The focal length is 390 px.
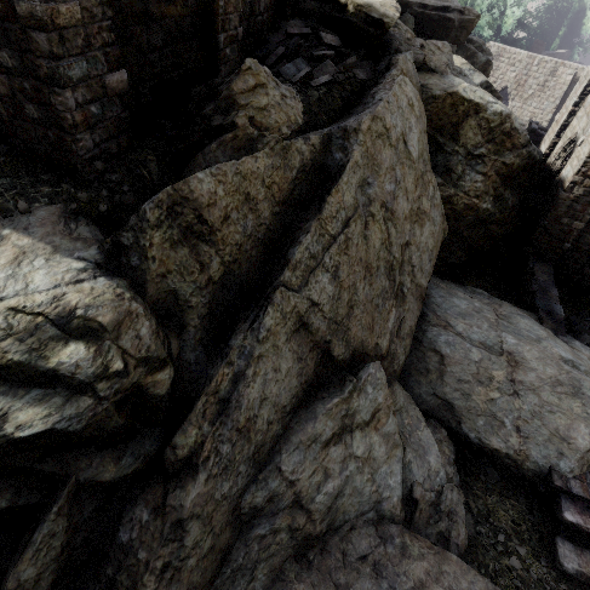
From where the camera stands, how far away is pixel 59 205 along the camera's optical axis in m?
5.63

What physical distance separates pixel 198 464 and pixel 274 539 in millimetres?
2303

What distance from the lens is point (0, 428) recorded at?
3.90 meters

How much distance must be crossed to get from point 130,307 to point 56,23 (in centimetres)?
363

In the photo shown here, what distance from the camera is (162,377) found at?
5122 mm

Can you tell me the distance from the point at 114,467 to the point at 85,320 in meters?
1.88

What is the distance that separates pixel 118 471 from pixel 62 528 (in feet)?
2.51

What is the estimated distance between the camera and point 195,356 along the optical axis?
19.0ft

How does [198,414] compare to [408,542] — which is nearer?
[198,414]

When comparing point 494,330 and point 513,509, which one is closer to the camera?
point 513,509

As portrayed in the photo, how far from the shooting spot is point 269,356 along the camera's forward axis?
248 inches

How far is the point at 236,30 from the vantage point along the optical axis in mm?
8843

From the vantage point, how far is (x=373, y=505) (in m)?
7.84

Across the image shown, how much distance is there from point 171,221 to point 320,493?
5.17 meters

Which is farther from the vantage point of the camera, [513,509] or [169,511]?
[513,509]

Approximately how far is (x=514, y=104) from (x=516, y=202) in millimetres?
24415

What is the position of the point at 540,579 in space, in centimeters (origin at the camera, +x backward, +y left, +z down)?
(-908, -516, 594)

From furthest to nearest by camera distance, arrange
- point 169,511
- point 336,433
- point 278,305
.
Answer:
point 336,433 > point 278,305 > point 169,511

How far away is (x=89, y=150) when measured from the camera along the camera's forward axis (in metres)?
5.62

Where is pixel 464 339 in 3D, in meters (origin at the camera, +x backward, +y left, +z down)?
(-12.04, -5.03, 1.27)

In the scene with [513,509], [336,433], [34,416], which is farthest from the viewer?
[513,509]

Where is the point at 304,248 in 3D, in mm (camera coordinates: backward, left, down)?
(-7253, -162, -897)

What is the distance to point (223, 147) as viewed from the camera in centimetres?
632
